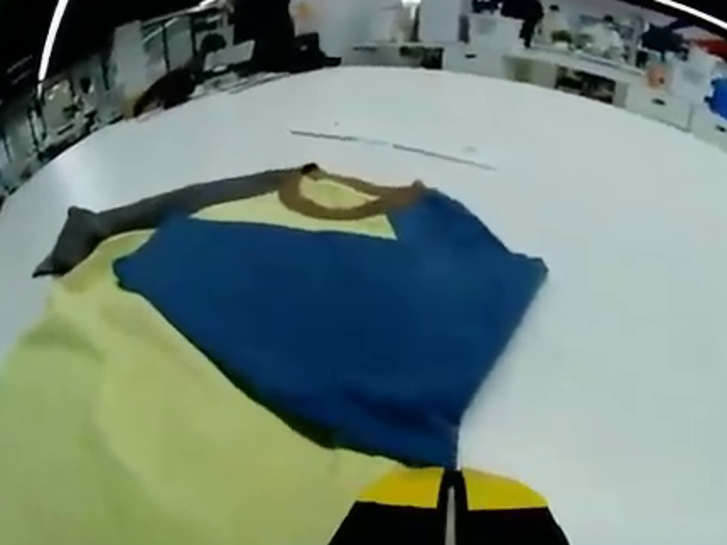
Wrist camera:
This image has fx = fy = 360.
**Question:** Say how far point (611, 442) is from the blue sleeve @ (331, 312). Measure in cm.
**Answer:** 14.2

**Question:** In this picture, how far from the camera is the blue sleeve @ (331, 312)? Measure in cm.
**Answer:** 17.6

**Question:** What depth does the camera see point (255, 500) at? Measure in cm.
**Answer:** 11.3

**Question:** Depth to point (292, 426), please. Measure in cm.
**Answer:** 13.7

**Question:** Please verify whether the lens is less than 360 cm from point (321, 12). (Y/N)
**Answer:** Y.

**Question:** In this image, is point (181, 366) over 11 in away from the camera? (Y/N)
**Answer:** N.

